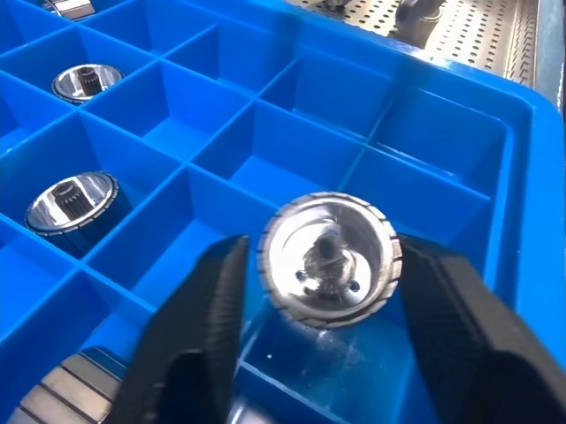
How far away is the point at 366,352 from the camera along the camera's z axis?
133mm

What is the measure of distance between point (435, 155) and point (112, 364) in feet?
0.582

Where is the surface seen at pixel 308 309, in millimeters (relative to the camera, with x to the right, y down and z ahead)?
(8, 25, 93)

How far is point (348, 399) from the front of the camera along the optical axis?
123mm

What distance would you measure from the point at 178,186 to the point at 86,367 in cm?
6.8

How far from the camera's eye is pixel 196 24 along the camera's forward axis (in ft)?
0.693

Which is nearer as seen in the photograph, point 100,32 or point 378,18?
point 100,32

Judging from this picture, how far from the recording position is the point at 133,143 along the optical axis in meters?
0.143

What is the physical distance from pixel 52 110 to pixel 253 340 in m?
0.139

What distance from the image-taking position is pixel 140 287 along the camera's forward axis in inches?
5.43

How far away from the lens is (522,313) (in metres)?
0.086

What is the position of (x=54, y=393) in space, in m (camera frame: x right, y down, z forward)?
(-0.057, 0.045, 0.088)

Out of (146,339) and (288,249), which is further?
(288,249)

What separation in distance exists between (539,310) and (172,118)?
7.44 inches

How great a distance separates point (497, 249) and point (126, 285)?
0.133 metres

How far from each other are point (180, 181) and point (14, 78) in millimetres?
97

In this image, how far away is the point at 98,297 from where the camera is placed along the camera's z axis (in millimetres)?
119

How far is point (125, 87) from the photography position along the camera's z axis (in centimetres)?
16.5

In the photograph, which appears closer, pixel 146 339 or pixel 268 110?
pixel 146 339

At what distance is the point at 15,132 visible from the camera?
180mm

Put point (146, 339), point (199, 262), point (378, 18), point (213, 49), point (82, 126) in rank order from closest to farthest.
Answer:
point (146, 339)
point (199, 262)
point (82, 126)
point (213, 49)
point (378, 18)

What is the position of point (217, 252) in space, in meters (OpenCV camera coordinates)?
(-0.017, 0.010, 0.094)

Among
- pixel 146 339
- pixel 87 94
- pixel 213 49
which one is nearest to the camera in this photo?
pixel 146 339
